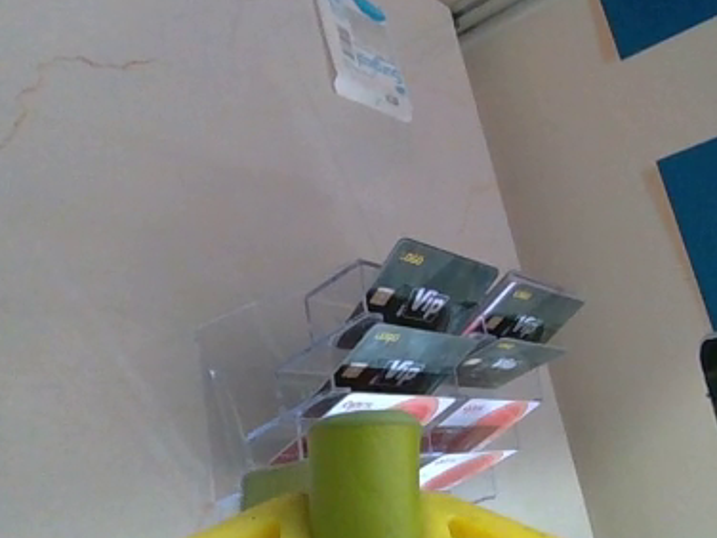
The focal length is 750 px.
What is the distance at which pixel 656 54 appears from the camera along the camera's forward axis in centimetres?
72.3

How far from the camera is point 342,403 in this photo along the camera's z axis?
30.8cm

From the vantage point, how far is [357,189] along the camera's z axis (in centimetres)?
50.4

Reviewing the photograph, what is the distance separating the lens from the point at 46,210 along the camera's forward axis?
305 mm

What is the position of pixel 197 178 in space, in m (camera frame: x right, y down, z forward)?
(-0.083, -0.047, 0.384)

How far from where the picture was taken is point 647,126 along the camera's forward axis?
722 mm

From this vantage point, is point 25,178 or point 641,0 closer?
point 25,178

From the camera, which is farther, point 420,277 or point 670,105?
point 670,105

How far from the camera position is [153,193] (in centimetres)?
35.6

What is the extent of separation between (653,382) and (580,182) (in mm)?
207

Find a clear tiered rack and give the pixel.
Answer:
(245, 372)

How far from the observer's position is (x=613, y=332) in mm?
719

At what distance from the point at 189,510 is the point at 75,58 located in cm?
21.0

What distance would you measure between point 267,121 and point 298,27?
0.099 metres

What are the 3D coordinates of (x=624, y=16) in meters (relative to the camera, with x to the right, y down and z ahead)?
(0.267, -0.253, 0.745)

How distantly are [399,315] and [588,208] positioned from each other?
1.545 feet

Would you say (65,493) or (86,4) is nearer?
(65,493)

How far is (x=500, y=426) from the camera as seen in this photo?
0.442 meters
